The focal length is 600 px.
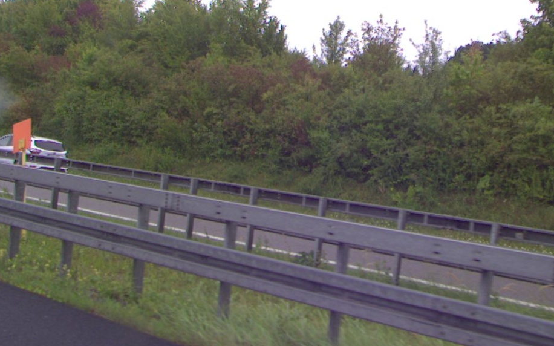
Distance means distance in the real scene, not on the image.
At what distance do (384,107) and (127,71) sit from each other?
53.5ft

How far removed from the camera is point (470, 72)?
75.9 feet

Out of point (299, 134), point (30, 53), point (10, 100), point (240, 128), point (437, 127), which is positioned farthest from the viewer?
point (30, 53)

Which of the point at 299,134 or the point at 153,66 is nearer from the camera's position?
the point at 299,134

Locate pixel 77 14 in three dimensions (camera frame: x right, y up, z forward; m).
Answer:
(-14.66, 11.39, 46.86)

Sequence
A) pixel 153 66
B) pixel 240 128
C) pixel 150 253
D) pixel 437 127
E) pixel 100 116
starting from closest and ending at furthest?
pixel 150 253, pixel 437 127, pixel 240 128, pixel 100 116, pixel 153 66

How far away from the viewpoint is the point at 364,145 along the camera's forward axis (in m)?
25.0

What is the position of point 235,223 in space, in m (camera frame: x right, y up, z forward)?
(-0.39, -0.48, 5.97)

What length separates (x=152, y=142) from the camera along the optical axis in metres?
32.8

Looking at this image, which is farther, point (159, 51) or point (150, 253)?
point (159, 51)

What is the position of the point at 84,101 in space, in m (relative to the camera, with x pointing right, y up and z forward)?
(-11.00, 3.97, 36.29)

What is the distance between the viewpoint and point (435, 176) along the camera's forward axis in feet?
73.9

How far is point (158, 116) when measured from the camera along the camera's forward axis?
30.5 metres

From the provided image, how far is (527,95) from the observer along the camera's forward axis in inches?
927

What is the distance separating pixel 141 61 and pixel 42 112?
8632 millimetres

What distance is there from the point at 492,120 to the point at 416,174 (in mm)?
3612

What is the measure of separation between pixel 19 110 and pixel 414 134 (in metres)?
26.5

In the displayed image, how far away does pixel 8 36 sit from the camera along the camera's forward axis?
4675 centimetres

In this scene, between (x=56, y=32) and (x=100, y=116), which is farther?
(x=56, y=32)

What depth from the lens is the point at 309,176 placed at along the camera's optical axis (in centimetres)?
2586

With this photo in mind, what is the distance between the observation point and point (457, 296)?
7.59 metres

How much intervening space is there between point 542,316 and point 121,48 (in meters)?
35.8

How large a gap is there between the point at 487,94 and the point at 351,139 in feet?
19.1
